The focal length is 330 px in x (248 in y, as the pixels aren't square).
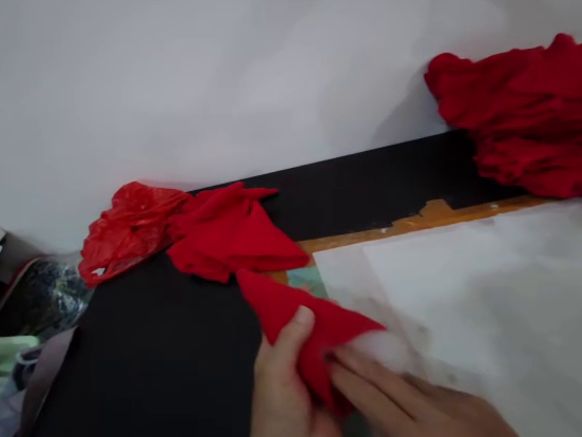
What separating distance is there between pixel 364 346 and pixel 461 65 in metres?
0.525

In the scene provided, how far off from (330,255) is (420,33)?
1.554 feet

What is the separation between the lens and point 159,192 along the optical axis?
62.9 cm

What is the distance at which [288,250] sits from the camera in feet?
1.622

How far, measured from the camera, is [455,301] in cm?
42.4

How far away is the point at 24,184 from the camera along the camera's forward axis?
5.620 ft

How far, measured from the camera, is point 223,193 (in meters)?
0.551

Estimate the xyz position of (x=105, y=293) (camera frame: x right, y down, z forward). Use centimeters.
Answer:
(-30.0, 15.8, 54.2)

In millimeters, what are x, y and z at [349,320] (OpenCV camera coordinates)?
(43, 102, 298)

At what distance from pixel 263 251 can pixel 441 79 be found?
452 millimetres

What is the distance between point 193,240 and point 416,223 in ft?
1.075

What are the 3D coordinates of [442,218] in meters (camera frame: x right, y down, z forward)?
(0.211, -0.005, 0.519)

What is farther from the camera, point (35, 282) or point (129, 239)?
point (35, 282)

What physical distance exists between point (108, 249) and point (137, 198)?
136mm

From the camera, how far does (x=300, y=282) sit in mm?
479

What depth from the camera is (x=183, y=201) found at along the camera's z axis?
0.612m

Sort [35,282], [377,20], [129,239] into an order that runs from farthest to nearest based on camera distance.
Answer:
[35,282] > [129,239] > [377,20]

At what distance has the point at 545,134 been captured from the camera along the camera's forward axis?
436 millimetres

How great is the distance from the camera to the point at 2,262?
2.781ft

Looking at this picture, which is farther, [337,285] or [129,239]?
[129,239]

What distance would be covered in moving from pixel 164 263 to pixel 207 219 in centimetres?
12.4

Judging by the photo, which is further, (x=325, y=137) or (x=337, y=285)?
(x=325, y=137)

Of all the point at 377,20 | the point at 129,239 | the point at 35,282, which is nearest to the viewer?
the point at 377,20
